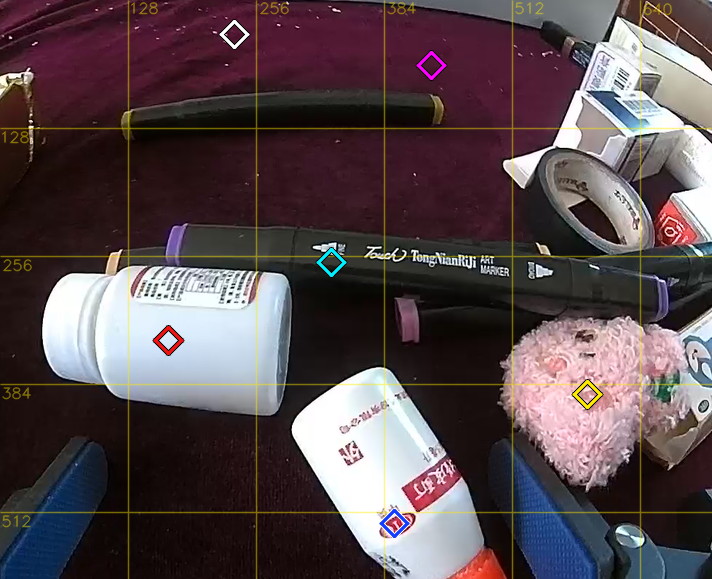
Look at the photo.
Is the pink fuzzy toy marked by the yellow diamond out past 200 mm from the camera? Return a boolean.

False

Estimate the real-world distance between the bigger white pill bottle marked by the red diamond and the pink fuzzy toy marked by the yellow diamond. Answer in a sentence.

The straight-line distance between the bigger white pill bottle marked by the red diamond and the pink fuzzy toy marked by the yellow diamond is 105 mm.

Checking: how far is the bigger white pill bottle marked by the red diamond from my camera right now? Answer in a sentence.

Seen from the camera, the bigger white pill bottle marked by the red diamond lies at a depth of 94 mm.

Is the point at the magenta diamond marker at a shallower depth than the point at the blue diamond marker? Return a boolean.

False

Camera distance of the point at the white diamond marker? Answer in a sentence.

The estimated depth of the point at the white diamond marker from the camera is 257 mm.

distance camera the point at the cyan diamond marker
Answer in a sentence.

The point at the cyan diamond marker appears at a camera distance of 116 mm.

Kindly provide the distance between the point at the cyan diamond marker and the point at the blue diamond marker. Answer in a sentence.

As the crow flies, the point at the cyan diamond marker to the point at the blue diamond marker is 65 mm.

